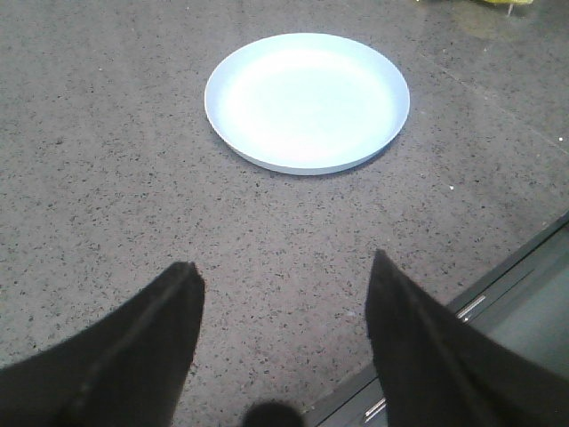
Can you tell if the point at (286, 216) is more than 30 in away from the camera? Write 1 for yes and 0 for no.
0
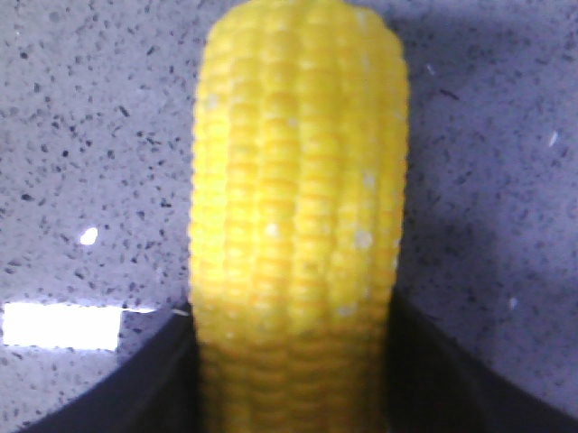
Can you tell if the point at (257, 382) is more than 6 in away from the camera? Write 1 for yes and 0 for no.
0
